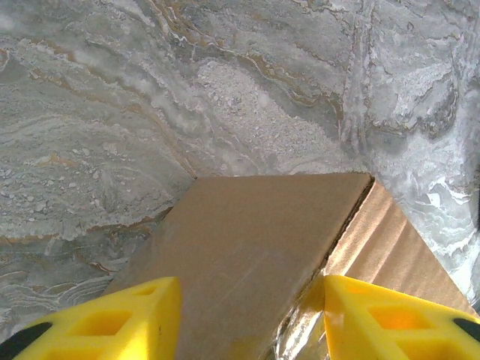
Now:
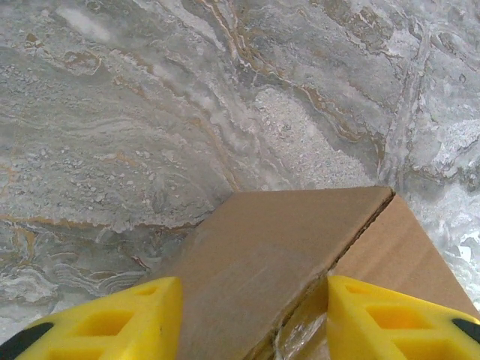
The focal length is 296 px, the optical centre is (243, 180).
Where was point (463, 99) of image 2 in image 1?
[414, 47]
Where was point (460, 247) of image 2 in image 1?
[429, 195]
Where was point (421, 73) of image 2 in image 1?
[368, 25]
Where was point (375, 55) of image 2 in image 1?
[319, 12]
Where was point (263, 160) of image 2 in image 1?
[217, 139]
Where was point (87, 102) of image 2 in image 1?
[2, 103]
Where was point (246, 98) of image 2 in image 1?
[187, 75]
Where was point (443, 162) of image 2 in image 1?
[402, 114]
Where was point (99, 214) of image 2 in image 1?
[43, 224]
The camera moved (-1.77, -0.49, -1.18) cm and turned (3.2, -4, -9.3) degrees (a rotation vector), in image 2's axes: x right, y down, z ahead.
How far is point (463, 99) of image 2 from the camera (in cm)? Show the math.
In image 1: (414, 47)
Lens distortion: small
Corrected for the turn = (414, 47) rotated by (-3.2, 4, 9.3) degrees = (457, 92)
Parallax in y = 92 - 99 = -7 px, too small to triangulate
Depth ~ 38.5 cm
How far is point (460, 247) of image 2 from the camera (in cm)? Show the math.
In image 1: (429, 195)
Lens distortion: small
Corrected for the turn = (429, 195) rotated by (-3.2, 4, 9.3) degrees = (454, 246)
Parallax in x = 454 - 460 = -6 px, too small to triangulate
Depth ~ 39.6 cm
